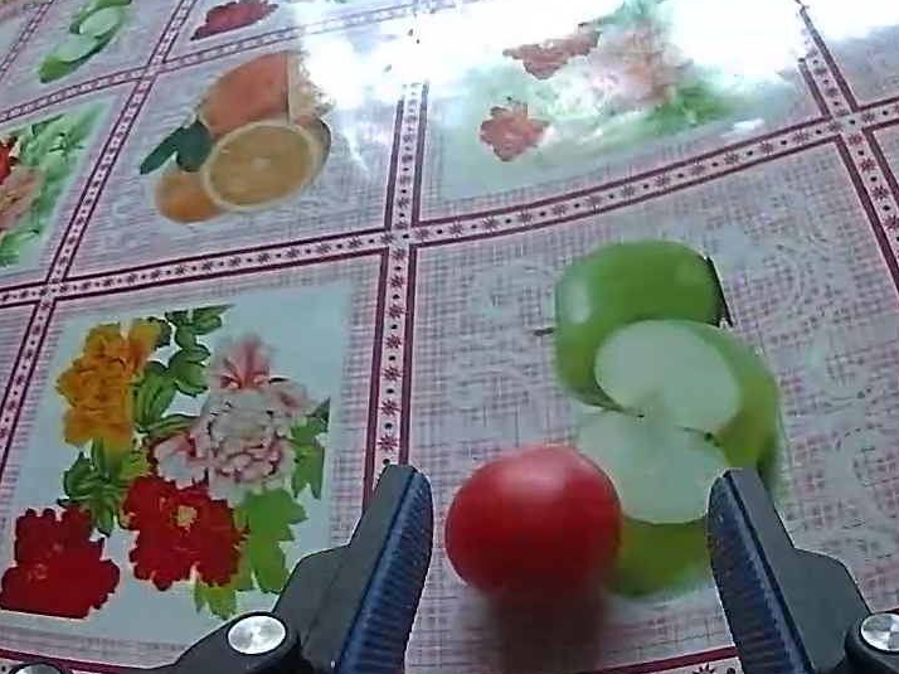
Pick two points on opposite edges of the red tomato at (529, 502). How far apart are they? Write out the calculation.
Real size ≈ 2.9 cm
Opposite edges: (523, 447), (542, 602)
Apparent size = sqrt((542 - 523)^2 + (602 - 447)^2) = 156 px
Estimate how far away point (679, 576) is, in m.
0.143
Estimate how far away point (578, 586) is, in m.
0.134
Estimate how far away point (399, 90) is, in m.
0.254
